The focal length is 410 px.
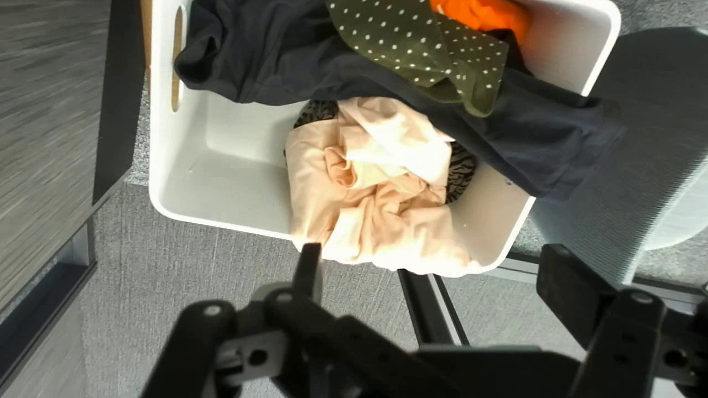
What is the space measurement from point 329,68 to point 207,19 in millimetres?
121

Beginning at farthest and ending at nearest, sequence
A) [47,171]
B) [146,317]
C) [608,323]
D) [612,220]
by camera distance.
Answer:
[146,317], [47,171], [612,220], [608,323]

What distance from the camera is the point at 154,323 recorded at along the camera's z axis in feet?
5.038

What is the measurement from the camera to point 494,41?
1.348 ft

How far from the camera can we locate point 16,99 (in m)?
0.594

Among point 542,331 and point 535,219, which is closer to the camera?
point 535,219

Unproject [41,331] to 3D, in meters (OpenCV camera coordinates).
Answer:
(-0.908, 0.376, 1.173)

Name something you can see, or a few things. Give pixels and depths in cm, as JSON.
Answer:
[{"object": "olive dotted cloth", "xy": [409, 44], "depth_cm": 33.4}, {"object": "black garment", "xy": [293, 61], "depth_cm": 39.7}]

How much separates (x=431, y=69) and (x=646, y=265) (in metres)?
1.617

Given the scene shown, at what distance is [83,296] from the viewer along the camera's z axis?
4.743 ft

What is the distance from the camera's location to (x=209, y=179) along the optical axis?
492 mm

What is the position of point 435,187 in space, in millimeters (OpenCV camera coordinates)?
(101, -17, 520)

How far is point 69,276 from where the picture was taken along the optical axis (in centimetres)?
133.5

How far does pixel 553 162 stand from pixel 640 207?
7.64 inches

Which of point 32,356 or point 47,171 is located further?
point 32,356

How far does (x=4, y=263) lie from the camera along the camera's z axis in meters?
0.708

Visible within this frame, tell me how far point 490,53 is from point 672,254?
1.575m

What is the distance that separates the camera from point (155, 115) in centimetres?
36.2
